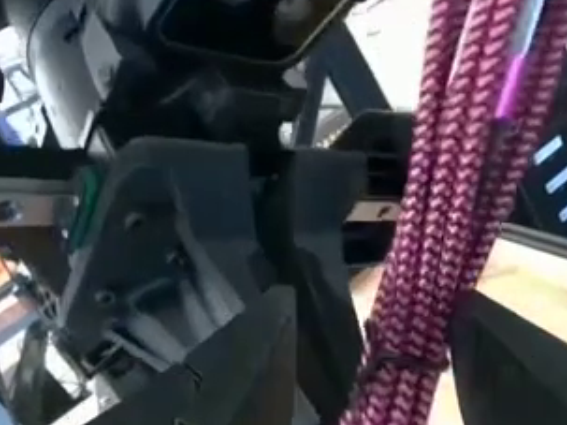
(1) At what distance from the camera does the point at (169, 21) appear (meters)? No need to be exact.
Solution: 0.15
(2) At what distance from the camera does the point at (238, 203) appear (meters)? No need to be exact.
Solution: 0.14
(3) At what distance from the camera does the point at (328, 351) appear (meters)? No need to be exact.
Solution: 0.13
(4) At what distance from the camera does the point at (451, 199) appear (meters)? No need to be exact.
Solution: 0.10
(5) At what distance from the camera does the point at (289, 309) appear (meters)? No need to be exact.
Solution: 0.10
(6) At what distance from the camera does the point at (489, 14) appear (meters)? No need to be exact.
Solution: 0.10
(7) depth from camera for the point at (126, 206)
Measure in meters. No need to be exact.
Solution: 0.13
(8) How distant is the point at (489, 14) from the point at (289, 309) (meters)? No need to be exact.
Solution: 0.06
